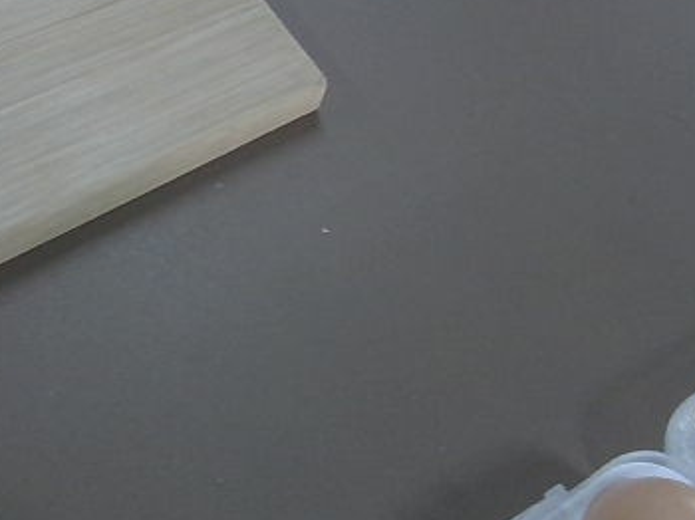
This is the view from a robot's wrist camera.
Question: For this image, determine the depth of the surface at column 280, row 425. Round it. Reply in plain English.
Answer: Along the camera's viewing axis, the surface at column 280, row 425 is 29 cm out.

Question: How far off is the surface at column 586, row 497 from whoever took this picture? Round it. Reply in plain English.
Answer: The surface at column 586, row 497 sits 26 cm from the camera.

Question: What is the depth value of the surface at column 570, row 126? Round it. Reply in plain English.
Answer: Relative to the camera, the surface at column 570, row 126 sits at a depth of 37 cm.

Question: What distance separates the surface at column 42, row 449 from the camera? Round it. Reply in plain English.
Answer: Along the camera's viewing axis, the surface at column 42, row 449 is 26 cm out.

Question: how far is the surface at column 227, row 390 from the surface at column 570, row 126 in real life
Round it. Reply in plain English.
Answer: Between the surface at column 570, row 126 and the surface at column 227, row 390, the distance is 18 cm.

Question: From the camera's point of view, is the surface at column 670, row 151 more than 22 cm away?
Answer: yes

